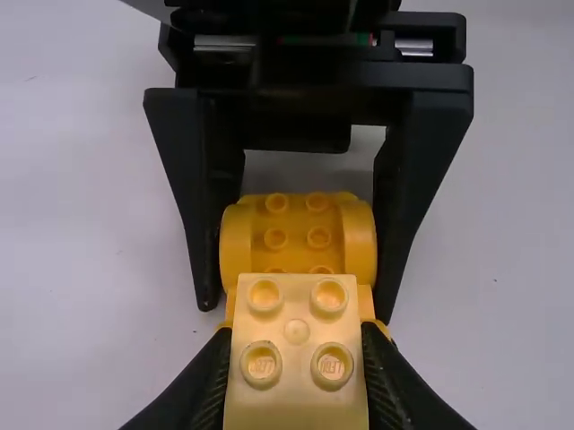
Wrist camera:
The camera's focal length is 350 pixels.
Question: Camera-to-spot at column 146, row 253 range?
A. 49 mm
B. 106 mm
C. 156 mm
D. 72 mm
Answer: C. 156 mm

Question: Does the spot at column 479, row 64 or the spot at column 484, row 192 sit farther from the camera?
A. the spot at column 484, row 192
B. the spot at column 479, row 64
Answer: B. the spot at column 479, row 64

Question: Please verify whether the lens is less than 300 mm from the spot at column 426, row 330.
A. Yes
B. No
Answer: A. Yes

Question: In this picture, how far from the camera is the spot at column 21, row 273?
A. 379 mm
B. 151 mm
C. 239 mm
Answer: B. 151 mm

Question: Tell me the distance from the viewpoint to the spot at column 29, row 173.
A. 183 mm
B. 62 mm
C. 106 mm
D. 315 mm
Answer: A. 183 mm

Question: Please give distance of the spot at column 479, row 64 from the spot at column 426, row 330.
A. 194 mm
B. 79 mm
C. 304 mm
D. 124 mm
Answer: A. 194 mm

